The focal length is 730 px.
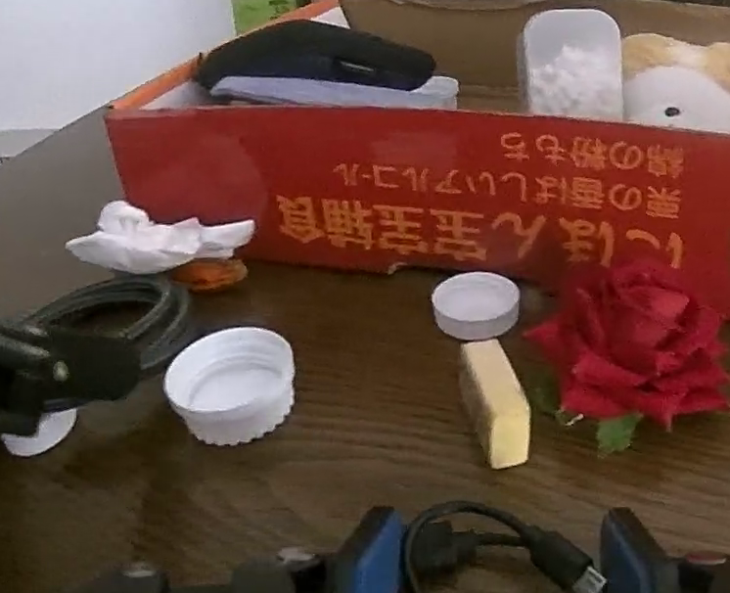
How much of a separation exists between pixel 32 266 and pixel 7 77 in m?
1.01

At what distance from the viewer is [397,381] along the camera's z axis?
23.4cm

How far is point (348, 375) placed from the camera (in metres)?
0.24

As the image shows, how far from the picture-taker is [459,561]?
0.17 meters

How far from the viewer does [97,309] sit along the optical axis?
30.0 centimetres

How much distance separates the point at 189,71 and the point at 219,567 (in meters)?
0.25

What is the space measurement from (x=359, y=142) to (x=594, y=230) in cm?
8.7

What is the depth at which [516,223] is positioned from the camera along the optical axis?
24.7cm

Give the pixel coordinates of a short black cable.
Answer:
(501,581)

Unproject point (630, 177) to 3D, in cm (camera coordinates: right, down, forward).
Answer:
(8.3, -3.9, 21.9)

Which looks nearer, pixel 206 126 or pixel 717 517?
pixel 717 517

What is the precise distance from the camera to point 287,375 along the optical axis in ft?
0.73

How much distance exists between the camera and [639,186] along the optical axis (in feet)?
0.72

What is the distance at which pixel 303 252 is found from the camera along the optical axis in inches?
11.67

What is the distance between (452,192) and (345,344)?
65 millimetres

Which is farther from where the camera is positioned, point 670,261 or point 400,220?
point 400,220

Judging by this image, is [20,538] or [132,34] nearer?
[20,538]

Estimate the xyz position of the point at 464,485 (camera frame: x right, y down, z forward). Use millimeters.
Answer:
(26, 52, 193)
